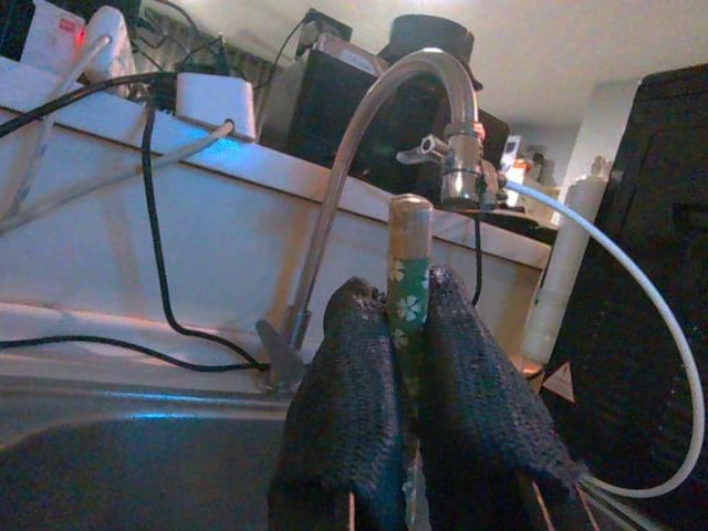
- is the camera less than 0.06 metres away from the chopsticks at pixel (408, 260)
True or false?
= false
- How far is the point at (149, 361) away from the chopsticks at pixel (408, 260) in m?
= 0.426
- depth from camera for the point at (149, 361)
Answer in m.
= 0.436
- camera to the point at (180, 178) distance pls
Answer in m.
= 0.429
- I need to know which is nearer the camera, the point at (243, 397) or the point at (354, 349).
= point at (354, 349)
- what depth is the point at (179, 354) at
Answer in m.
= 0.448
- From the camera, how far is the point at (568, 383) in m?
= 0.530
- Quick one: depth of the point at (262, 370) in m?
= 0.479
